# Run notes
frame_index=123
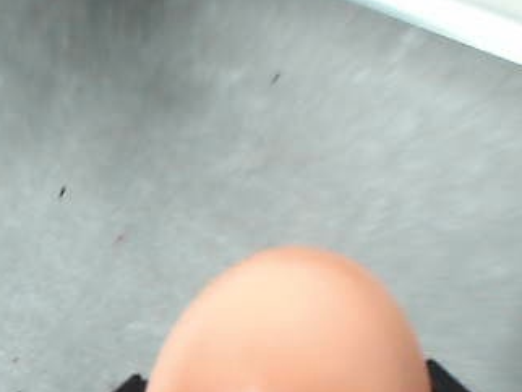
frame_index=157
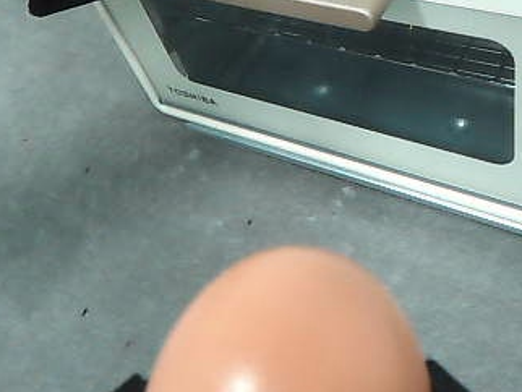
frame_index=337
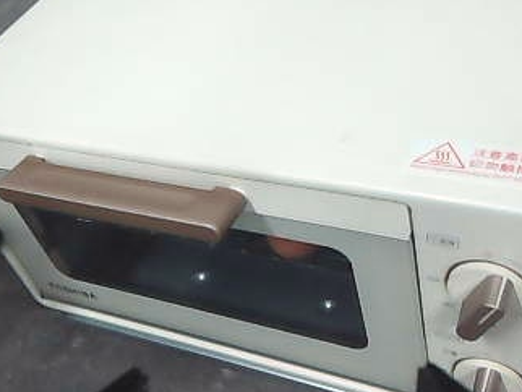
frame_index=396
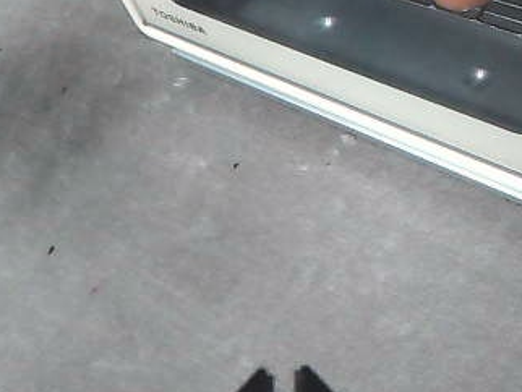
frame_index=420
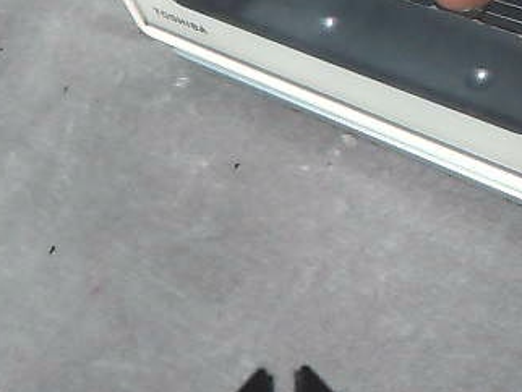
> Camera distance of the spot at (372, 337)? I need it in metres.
About 0.371 m.
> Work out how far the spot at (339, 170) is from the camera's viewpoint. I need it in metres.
That's 0.426 m.
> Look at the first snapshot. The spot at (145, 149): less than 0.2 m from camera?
No.
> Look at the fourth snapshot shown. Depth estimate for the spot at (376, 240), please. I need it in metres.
The depth is 0.398 m.
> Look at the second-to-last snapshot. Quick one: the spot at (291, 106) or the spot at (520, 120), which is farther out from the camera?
The spot at (291, 106), by depth.
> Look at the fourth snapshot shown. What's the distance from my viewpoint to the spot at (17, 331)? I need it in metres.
Approximately 0.426 m.
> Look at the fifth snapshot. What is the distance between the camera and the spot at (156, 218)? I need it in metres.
Somewhere near 0.441 m.
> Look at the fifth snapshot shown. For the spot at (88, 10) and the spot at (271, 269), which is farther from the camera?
the spot at (88, 10)
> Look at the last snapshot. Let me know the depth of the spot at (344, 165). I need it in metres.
The depth is 0.427 m.
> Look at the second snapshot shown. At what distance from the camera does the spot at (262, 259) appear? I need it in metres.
It's 0.107 m away.
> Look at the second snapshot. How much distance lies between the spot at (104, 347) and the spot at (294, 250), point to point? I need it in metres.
~0.378 m
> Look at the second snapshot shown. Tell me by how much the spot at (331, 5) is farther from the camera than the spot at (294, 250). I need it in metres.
I'd say 0.196 m.
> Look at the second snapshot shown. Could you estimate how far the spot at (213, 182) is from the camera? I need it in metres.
Roughly 0.520 m from the viewpoint.
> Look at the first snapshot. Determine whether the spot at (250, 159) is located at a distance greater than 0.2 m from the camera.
Yes.
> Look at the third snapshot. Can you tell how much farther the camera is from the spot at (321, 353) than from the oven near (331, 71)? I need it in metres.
The gap is 0.059 m.
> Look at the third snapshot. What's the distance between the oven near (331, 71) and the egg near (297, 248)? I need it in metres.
~0.091 m
